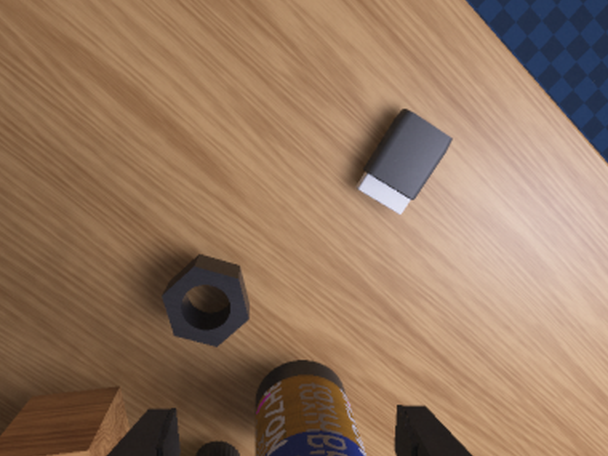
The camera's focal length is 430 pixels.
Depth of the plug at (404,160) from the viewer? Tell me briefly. 21.2cm.
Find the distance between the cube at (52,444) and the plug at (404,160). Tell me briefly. Somewhere around 21.5cm.
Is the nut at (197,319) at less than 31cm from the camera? Yes
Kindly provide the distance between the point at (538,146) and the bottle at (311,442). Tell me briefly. Straight line: 18.4cm.
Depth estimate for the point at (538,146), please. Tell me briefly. Around 22.9cm.
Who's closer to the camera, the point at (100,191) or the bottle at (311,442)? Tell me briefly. The bottle at (311,442) is nearer the lens.
